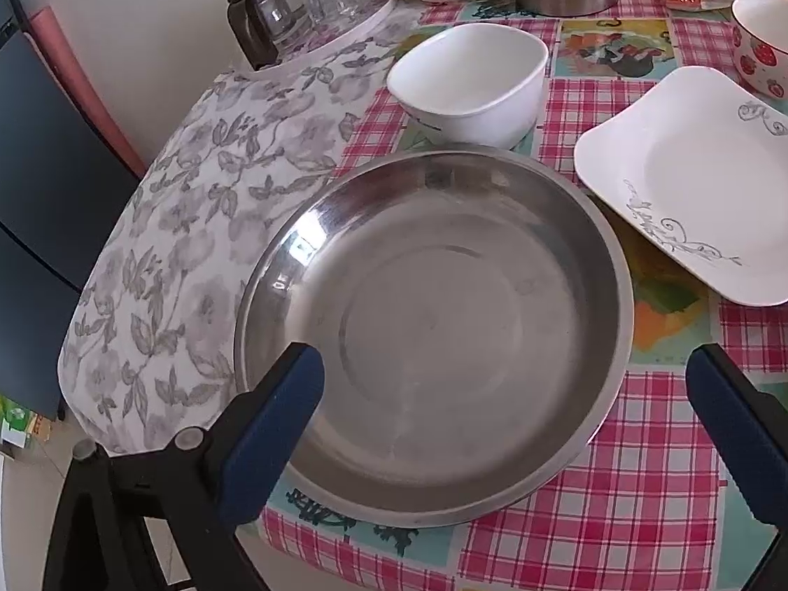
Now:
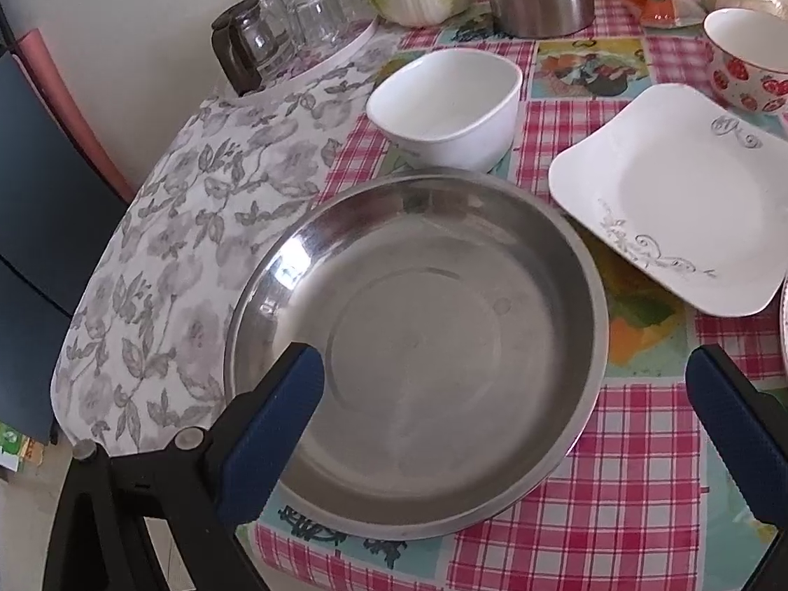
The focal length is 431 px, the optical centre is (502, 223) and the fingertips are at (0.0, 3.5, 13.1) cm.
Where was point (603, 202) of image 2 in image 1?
[629, 184]
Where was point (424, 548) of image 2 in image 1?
[436, 536]
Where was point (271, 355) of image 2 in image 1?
[281, 336]
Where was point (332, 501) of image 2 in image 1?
[342, 486]
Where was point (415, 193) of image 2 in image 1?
[437, 168]
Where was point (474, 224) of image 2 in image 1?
[497, 202]
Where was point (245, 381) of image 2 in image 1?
[255, 361]
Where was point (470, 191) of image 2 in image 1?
[494, 168]
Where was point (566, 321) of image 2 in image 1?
[589, 304]
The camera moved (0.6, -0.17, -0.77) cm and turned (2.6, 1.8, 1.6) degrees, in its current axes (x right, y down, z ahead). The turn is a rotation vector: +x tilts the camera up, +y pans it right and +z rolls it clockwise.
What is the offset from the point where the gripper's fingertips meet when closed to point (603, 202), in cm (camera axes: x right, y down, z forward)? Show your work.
Match in image 1: (629, 184)
Lens distortion: too large to triangulate
Depth by eye ≈ 28.4 cm
Right of the camera = (x - centre x) * depth / focal length = (603 - 502) * 28.4 / 431 = 6.7 cm
Down from the camera = (y - centre y) * depth / focal length = (202 - 223) * 28.4 / 431 = -1.4 cm
Offset = (right, down, depth) - fingertips = (6.7, -1.4, 28.4) - (0.0, 3.5, 13.1) = (6.7, -4.9, 15.3) cm
Would the fingertips close on that exact spot? no
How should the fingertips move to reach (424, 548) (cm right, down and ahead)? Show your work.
Match in image 1: (436, 536)
Lens distortion: too large to triangulate
Depth by eye ≈ 17.1 cm
Right of the camera ≈ -4.0 cm
Down from the camera ≈ 16.6 cm
Offset = (right, down, depth) - fingertips = (-4.0, 16.6, 17.1) - (0.0, 3.5, 13.1) = (-4.0, 13.1, 4.0) cm
Would the fingertips close on that exact spot? no
